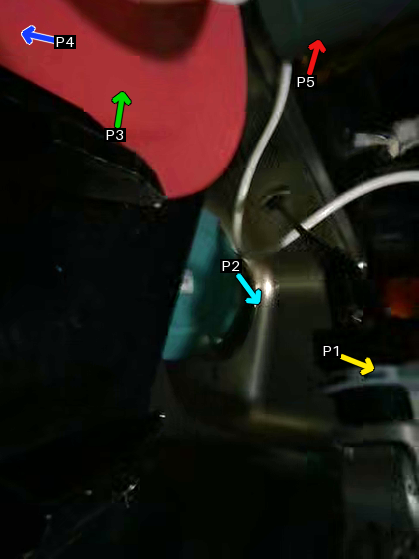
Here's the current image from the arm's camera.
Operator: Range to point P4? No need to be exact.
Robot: 120 mm.
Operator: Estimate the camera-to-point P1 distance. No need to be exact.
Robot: 211 mm.
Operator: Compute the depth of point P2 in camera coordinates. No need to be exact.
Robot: 671 mm.
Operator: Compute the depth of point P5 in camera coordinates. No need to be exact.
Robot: 312 mm.
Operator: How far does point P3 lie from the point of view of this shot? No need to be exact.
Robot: 155 mm.
